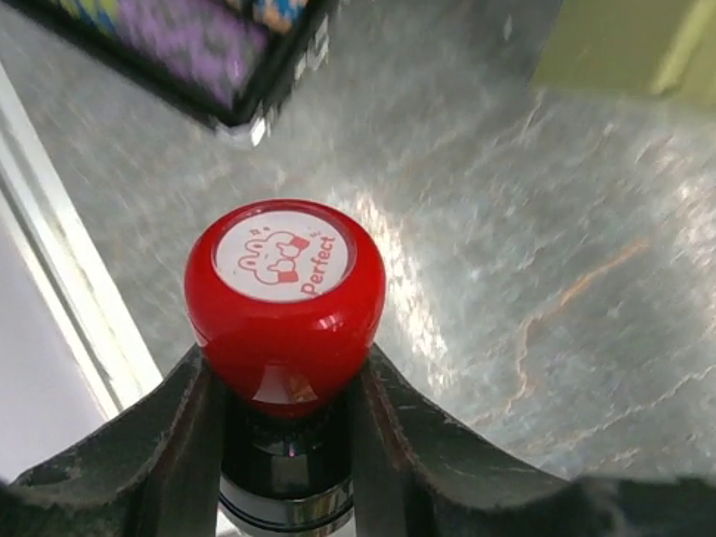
Depth reading at the black case at (x=251, y=18)? 30 cm
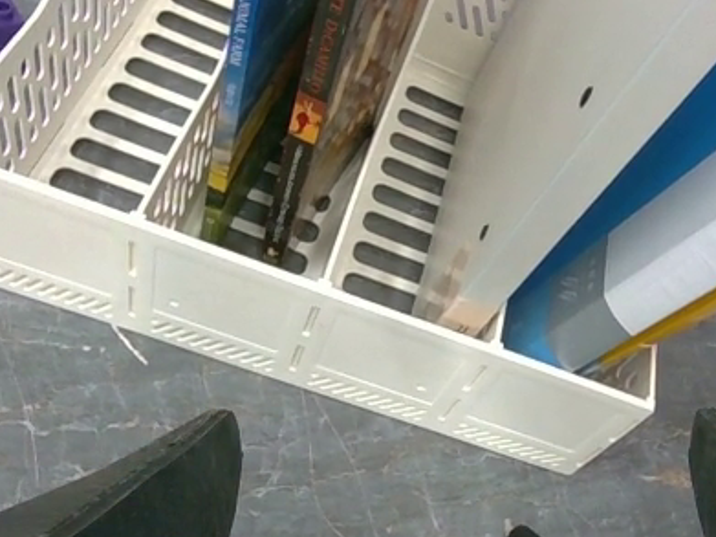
Depth reading at the spot at (x=502, y=295)? 34 cm
